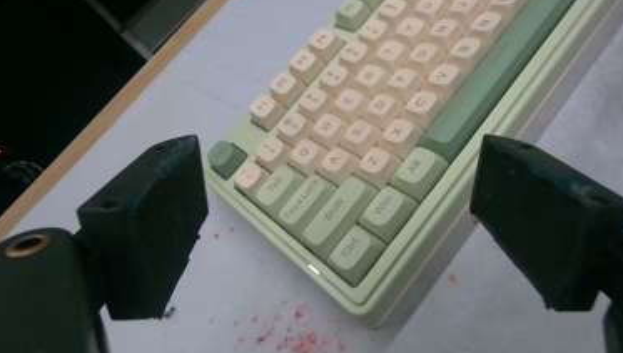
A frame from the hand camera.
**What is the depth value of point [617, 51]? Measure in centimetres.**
Approx. 17.6cm

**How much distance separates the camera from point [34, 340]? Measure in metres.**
Approx. 0.049m

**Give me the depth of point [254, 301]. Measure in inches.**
Approx. 7.8in

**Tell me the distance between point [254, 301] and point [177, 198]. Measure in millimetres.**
Approx. 128mm

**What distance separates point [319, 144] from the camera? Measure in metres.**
Approx. 0.198m

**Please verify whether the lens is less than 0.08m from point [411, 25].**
Nope

